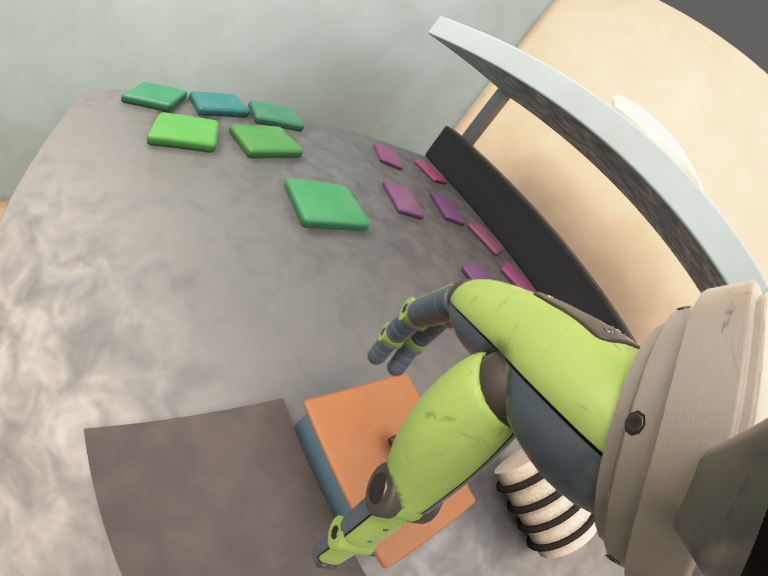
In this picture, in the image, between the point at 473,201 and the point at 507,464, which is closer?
the point at 507,464

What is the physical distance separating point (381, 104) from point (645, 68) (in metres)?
1.497

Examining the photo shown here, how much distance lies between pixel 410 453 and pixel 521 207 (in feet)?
3.389

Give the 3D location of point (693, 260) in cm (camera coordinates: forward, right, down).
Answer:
(46.7, 71.8, -6.4)

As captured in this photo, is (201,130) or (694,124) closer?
(201,130)

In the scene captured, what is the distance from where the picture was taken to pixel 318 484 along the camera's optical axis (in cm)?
26.9

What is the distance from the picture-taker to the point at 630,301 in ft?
3.825

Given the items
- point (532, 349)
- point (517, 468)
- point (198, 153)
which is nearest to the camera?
point (532, 349)

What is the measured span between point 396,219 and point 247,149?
374mm

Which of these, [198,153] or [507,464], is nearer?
[507,464]

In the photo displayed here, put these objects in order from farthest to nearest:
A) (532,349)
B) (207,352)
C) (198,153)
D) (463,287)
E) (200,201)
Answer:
(198,153)
(200,201)
(207,352)
(463,287)
(532,349)

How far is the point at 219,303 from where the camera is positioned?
347 mm

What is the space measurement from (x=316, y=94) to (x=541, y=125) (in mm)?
1229

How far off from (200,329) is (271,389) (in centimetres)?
10.7

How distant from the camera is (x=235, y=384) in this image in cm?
29.7

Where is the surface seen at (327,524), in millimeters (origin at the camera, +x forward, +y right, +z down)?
(243, -56, 233)

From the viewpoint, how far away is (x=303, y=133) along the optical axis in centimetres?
79.3

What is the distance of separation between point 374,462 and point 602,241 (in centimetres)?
153.3

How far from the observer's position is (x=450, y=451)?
0.074m

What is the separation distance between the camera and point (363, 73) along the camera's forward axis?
1319 millimetres

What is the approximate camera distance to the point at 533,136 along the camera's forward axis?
148.7 centimetres

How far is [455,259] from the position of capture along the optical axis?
75.1 centimetres

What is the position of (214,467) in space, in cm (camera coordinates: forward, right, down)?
(22.7, -15.7, 16.7)
